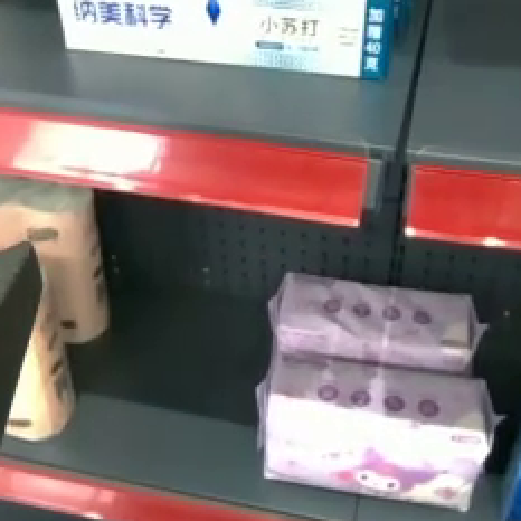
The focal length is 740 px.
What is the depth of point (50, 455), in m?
0.732
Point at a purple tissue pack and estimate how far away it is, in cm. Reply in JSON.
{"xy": [345, 320], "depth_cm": 74.6}
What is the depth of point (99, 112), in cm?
43.4
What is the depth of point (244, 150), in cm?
42.2
